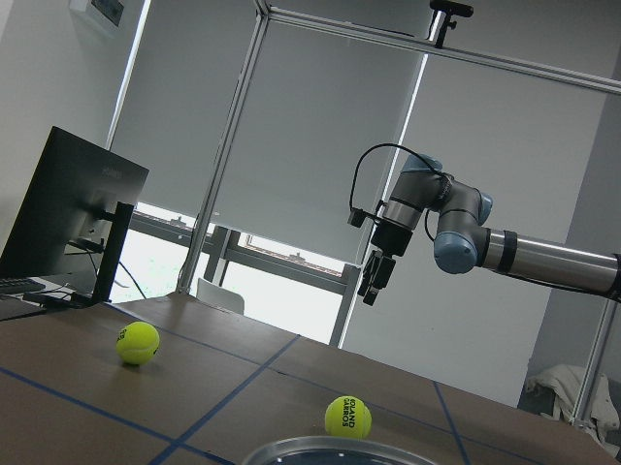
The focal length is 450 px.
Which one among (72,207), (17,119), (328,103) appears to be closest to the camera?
(72,207)

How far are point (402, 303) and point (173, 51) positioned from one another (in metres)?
2.04

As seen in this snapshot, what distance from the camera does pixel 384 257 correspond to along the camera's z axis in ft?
2.86

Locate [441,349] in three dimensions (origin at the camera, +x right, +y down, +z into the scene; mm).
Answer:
(688, 604, 2359)

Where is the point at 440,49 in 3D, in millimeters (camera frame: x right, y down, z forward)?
(378, -539, 1314)

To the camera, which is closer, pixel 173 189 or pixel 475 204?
pixel 475 204

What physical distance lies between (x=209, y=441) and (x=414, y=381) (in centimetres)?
74.6

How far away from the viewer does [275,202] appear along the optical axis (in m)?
2.66

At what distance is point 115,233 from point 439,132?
187.9 centimetres

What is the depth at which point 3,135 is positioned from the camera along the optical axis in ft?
6.61

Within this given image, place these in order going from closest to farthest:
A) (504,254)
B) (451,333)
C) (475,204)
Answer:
(504,254) → (475,204) → (451,333)

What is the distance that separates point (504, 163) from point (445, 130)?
35.5 centimetres

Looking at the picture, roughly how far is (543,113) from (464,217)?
1.95m

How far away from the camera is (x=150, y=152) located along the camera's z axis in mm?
2767

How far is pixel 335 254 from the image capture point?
2602 mm

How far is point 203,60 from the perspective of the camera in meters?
2.74

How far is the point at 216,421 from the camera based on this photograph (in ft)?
2.05

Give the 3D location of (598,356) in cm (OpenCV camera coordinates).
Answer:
(76.3, 32.4, 119.0)

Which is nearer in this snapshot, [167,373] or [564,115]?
[167,373]

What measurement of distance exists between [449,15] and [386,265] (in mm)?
824

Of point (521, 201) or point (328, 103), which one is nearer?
point (521, 201)

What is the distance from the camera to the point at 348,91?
260.4 cm

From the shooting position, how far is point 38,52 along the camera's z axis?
2064 millimetres
